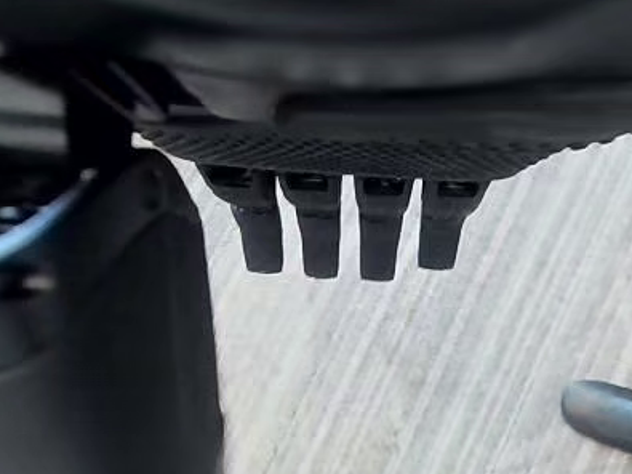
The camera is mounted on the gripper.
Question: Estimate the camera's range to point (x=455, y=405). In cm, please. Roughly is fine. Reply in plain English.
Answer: Relative to the camera, point (x=455, y=405) sits at a depth of 63 centimeters.

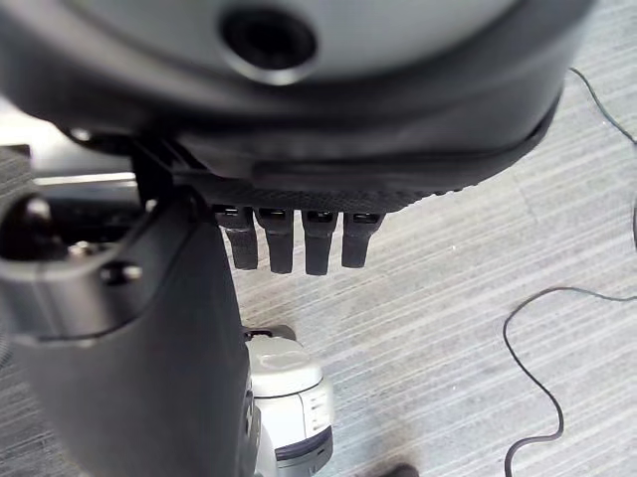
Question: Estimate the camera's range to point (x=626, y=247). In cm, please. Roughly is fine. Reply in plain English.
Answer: Relative to the camera, point (x=626, y=247) sits at a depth of 62 centimeters.

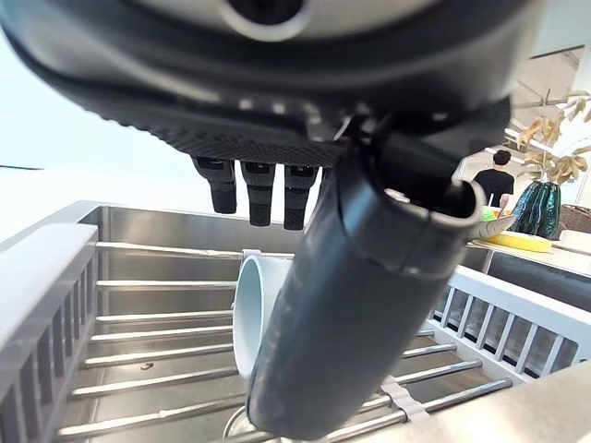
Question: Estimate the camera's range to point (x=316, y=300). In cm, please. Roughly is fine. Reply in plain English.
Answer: Relative to the camera, point (x=316, y=300) sits at a depth of 7 centimeters.

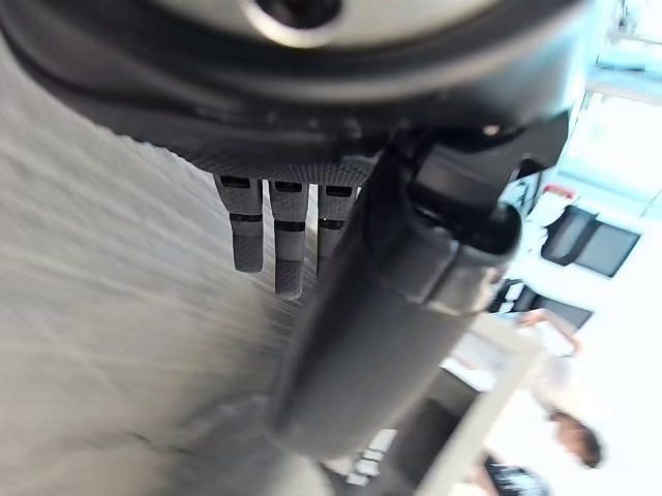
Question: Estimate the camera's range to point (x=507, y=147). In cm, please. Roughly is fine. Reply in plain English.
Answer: Relative to the camera, point (x=507, y=147) sits at a depth of 6 centimeters.

